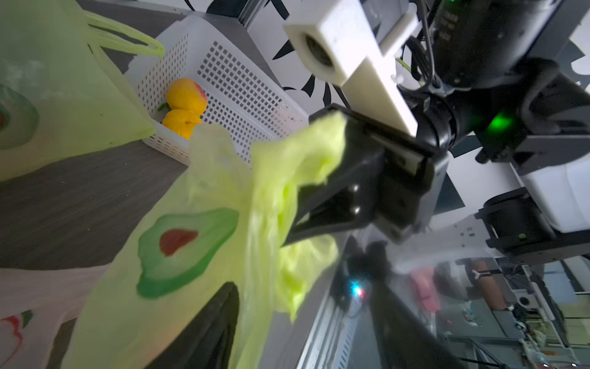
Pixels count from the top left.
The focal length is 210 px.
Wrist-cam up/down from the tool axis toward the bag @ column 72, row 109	up
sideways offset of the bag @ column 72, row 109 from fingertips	174 mm to the left
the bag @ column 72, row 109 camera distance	157 mm
